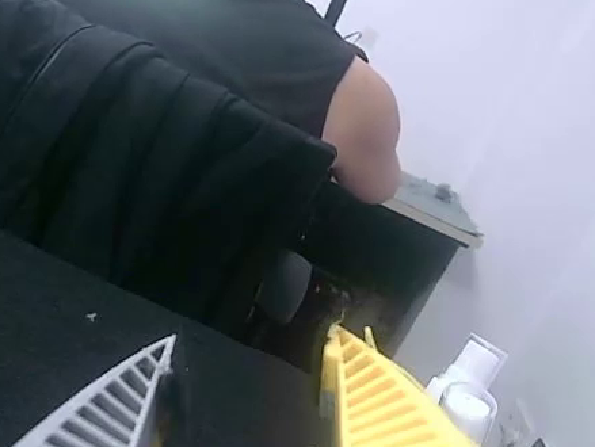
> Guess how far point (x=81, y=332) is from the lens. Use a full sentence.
Seen from the camera, point (x=81, y=332) lies at a depth of 38.7 cm.
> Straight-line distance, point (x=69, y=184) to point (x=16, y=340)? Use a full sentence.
Measured point to point, point (x=69, y=184) and point (x=16, y=340) are 19.3 cm apart.
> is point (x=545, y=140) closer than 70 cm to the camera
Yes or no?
no
